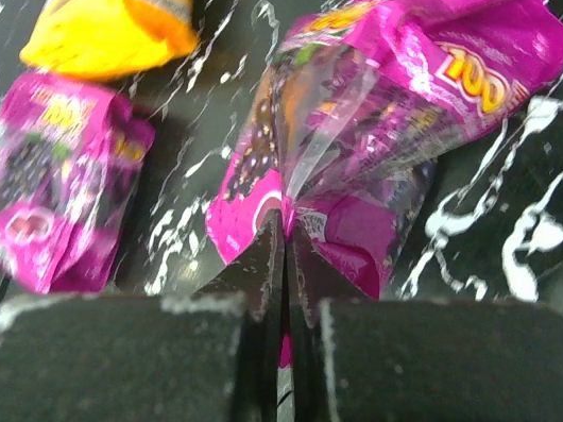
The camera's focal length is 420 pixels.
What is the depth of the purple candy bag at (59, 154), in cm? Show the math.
Real span: about 15.8 cm
Opposite edges: (18, 281), (83, 85)
Span in the image = sqrt((83 - 18)^2 + (281 - 85)^2) = 206 px
Depth = focal length * real span / span in the image = 420 * 15.8 / 206 = 32.2 cm
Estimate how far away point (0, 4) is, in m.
0.49
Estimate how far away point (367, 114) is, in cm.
12.4
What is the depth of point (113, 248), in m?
0.33
